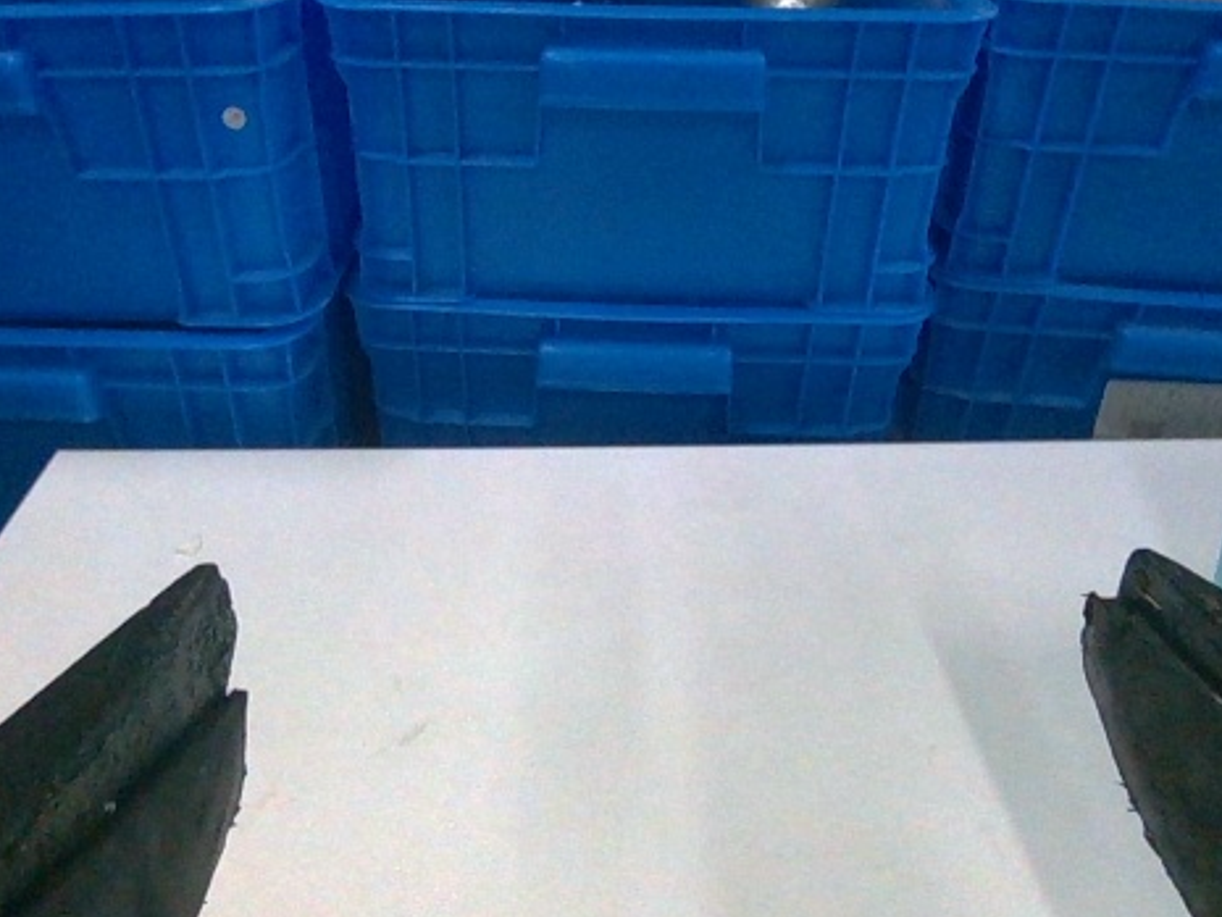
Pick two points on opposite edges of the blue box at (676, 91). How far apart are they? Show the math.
Real size ≈ 29.0 cm
Edge pixels: (349, 86), (958, 96)
Size in pixels = √((958 - 349)² + (96 - 86)²) = 609 px
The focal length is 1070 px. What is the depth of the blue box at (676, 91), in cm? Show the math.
Distance from the camera = focal length · real size / size in pixels = 1070 · 29.0 / 609 = 51.0 cm
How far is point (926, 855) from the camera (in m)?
0.35
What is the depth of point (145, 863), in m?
0.08
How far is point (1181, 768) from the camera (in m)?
0.09
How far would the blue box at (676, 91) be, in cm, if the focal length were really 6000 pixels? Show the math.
Distance from the camera = focal length · real size / size in pixels = 6000 · 29.0 / 609 = 285.7 cm
